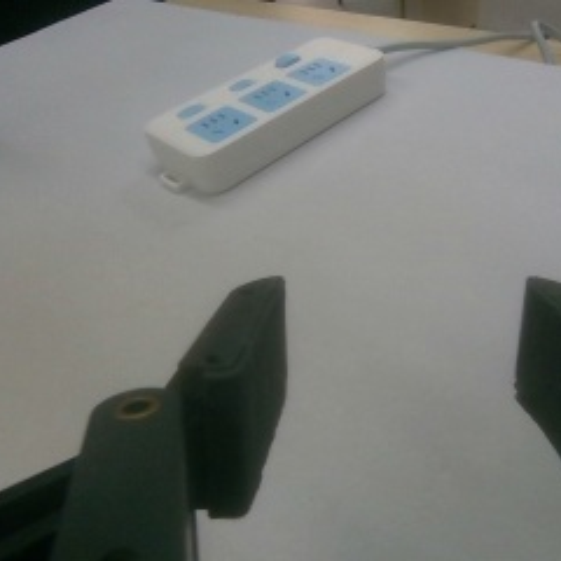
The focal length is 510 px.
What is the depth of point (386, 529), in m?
0.171
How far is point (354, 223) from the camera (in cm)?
28.0
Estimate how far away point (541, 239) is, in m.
0.258
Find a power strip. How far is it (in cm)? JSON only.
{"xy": [251, 120], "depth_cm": 31.1}
